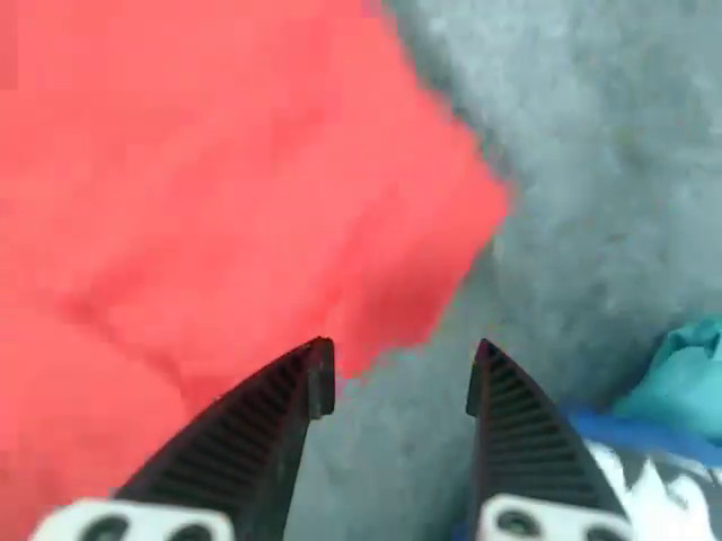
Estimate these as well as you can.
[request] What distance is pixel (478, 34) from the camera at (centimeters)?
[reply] 16.5 cm
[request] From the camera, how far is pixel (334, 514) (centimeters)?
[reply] 21.0 cm
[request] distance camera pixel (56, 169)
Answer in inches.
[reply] 6.3 in
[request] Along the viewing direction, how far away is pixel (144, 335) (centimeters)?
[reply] 17.9 cm
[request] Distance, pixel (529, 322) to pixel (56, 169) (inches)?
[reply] 6.8 in
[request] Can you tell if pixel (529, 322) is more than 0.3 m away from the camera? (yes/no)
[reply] no
